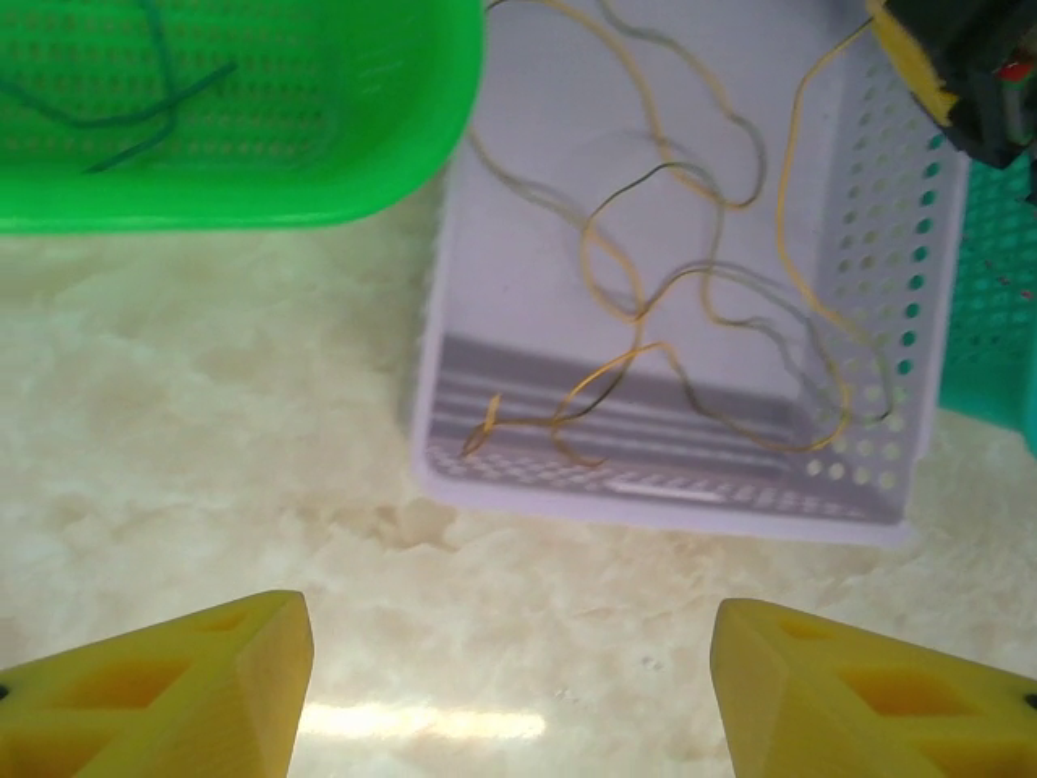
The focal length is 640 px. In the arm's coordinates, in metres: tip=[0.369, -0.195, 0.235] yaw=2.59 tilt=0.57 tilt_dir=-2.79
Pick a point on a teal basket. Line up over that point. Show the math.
Teal basket: pixel (992, 339)
Going straight down, the gripper lands at: (338, 461)
Offset right in the image ≈ 0.325 m
Offset up in the image ≈ 0.060 m
Image right, in the arm's axes = (cos(yaw), sin(yaw)) = (cos(2.59), sin(2.59)) = (-0.852, 0.524)
Image up, in the arm's axes = (-sin(yaw), cos(yaw)) = (-0.524, -0.852)
Move = offset right · image right + offset up · image up = 0.325 · (-0.852, 0.524) + 0.060 · (-0.524, -0.852) = (-0.308, 0.119) m
Target = tip + move = (0.369, -0.195) + (-0.308, 0.119) = (0.061, -0.076) m
Distance to move = √((-0.308)² + 0.119²) = 0.330 m
Already lined up (within 0.02 m)? 0.330 ≥ 0.02, so no
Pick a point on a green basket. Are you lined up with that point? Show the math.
Green basket: pixel (341, 109)
Going straight down, the gripper lands at: (338, 461)
Offset right in the image ≈ -0.001 m
Offset up in the image ≈ 0.158 m
Image right, in the arm's axes = (cos(yaw), sin(yaw)) = (cos(2.59), sin(2.59)) = (-0.852, 0.524)
Image up, in the arm's axes = (-sin(yaw), cos(yaw)) = (-0.524, -0.852)
Move = offset right · image right + offset up · image up = -0.001 · (-0.852, 0.524) + 0.158 · (-0.524, -0.852) = (-0.082, -0.135) m
Target = tip + move = (0.369, -0.195) + (-0.082, -0.135) = (0.287, -0.330) m
Distance to move = √((-0.082)² + (-0.135)²) = 0.158 m
Lined up (within 0.02 m)? 0.158 ≥ 0.02, so no
